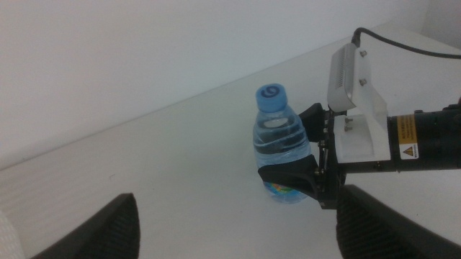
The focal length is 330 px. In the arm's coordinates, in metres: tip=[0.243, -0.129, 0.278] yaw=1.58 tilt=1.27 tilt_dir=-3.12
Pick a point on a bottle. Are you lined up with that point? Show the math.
Bottle: pixel (277, 147)
Spot straight below the gripper: below the picture
Error right in the picture ≈ 0.038 m
Error up in the picture ≈ 0.187 m
Picture right, in the arm's axes = (cos(yaw), sin(yaw)) = (cos(1.58), sin(1.58)) = (-0.009, 1.000)
Picture up, in the arm's axes = (-sin(yaw), cos(yaw)) = (-1.000, -0.009)
Move = error right * picture right + error up * picture up = 0.038 * (-0.009, 1.000) + 0.187 * (-1.000, -0.009) = (-0.187, 0.036) m
New position = tip + move = (0.243, -0.129) + (-0.187, 0.036) = (0.056, -0.093) m
Length of the move = sqrt((-0.187)^2 + 0.036^2) = 0.190 m
Lined up (within 0.02 m)? 0.190 >= 0.02, so no
